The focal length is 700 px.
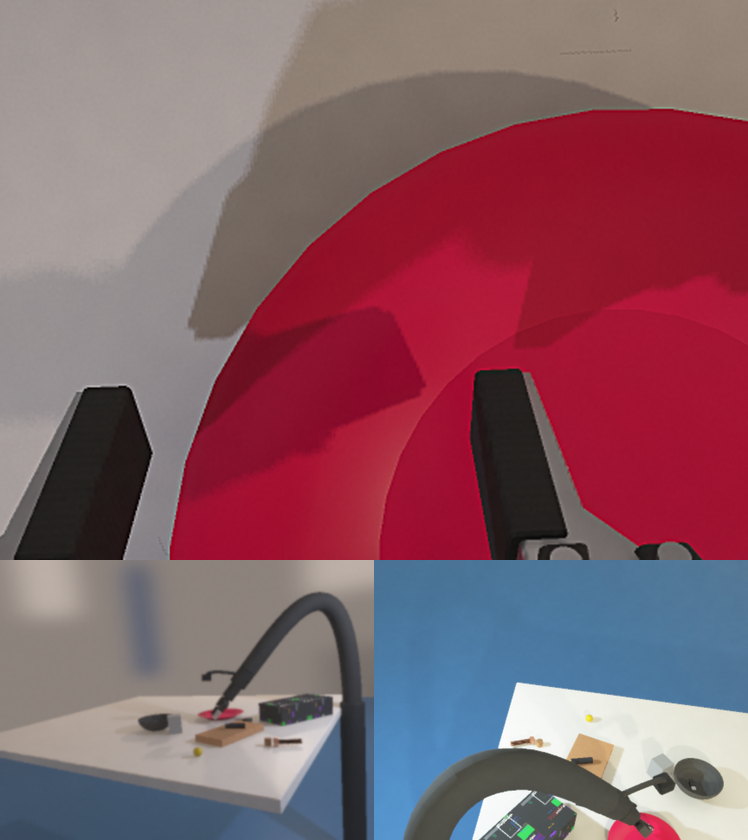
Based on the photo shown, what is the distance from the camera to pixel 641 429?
0.154 metres

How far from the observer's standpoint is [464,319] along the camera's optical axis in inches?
6.01

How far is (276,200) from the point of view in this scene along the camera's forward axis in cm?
16.2

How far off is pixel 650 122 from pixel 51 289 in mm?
136

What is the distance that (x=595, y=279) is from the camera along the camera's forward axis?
154 mm

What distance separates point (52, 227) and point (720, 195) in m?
0.148

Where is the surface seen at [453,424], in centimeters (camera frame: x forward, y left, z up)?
(15.4, -1.7, -3.2)

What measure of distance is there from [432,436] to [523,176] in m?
0.059

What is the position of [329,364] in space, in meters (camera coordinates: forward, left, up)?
(0.146, 0.009, -0.018)

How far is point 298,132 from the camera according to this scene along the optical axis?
164mm

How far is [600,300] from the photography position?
6.14 inches

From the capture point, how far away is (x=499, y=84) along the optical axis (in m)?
0.166

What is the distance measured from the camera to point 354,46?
6.54 inches

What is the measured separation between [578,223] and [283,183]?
0.220ft

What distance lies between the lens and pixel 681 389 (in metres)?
0.155

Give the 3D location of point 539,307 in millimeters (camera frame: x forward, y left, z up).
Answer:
(155, -37, -6)
